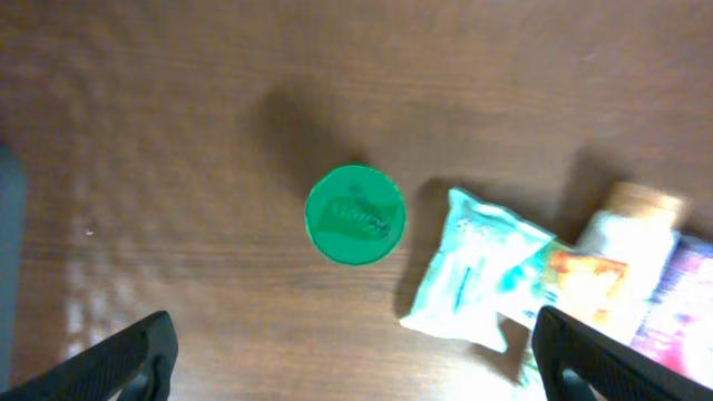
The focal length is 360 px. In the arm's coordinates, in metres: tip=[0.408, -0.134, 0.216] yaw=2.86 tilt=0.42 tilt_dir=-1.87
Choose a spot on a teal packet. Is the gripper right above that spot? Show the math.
Teal packet: at (491, 240)
Where the gripper would land: (354, 246)
Gap right in the image ≈ 0.104 m
Gap up in the image ≈ -0.001 m
Image right, in the arm's axes = (cos(yaw), sin(yaw)) = (cos(2.86), sin(2.86)) = (-0.961, 0.278)
Image up, in the arm's axes = (-sin(yaw), cos(yaw)) = (-0.278, -0.961)
Move = gap right × image right + gap up × image up = 0.104 × (-0.961, 0.278) + (-0.001) × (-0.278, -0.961) = (-0.100, 0.030) m
New position = tip + move = (0.408, -0.134) + (-0.100, 0.030) = (0.308, -0.104) m
Distance to move = √((-0.100)² + 0.030²) = 0.104 m
Lined up (within 0.02 m)? 0.104 ≥ 0.02, so no
